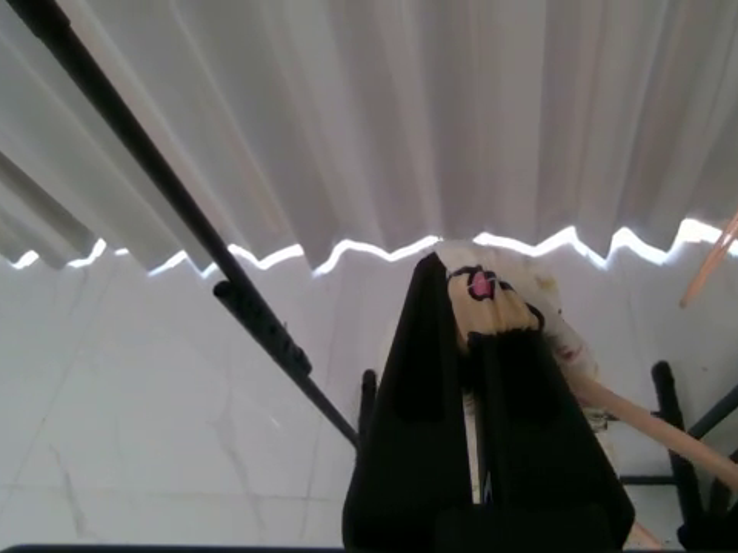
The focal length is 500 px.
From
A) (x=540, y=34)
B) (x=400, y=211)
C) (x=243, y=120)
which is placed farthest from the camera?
(x=400, y=211)

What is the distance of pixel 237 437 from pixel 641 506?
0.952m

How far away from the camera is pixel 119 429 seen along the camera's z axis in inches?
53.58

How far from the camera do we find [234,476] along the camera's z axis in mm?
1234

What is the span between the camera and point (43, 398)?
57.38 inches

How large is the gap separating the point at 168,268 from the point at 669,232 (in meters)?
1.454

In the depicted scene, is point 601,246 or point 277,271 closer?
point 601,246

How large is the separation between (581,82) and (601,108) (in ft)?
0.262

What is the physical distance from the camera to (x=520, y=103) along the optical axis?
99.6 cm

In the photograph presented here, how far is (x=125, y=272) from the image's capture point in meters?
1.636

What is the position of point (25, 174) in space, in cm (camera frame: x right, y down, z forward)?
(-93.5, -28.0, 144.3)

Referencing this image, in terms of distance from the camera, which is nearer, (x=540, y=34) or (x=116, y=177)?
(x=540, y=34)

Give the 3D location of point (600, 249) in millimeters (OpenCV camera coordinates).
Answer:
(626, -73, 1299)

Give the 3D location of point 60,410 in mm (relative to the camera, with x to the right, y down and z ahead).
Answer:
(-835, 367, 1427)

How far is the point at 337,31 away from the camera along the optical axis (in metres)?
0.922

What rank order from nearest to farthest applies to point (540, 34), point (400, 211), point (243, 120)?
point (540, 34)
point (243, 120)
point (400, 211)

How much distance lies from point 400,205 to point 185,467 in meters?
0.851

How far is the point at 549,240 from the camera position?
1.342 meters

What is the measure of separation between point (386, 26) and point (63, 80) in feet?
2.264

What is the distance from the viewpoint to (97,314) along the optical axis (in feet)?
5.163

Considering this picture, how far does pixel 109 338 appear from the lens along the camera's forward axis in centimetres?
152.0

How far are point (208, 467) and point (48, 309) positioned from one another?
78.5 centimetres
